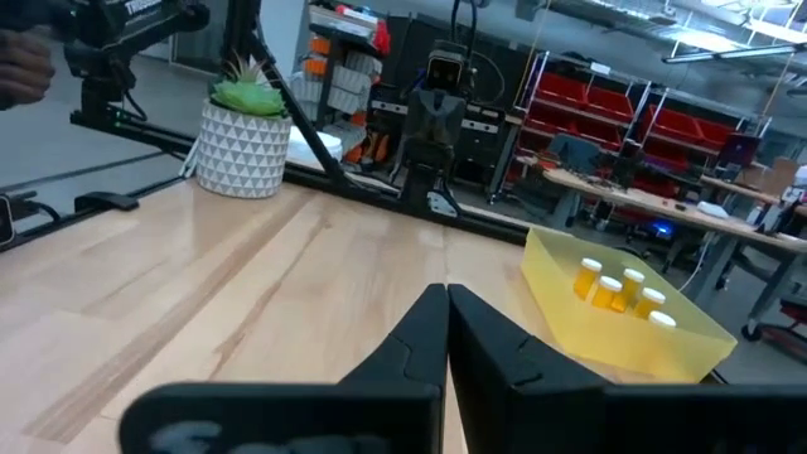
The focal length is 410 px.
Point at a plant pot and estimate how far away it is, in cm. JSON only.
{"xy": [242, 144], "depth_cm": 58.3}
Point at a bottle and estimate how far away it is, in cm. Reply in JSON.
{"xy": [589, 265], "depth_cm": 57.1}
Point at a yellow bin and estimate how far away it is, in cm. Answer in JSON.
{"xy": [612, 338], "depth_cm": 44.0}
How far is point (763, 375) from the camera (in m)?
2.46
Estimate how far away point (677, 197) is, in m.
3.53
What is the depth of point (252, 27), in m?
0.66
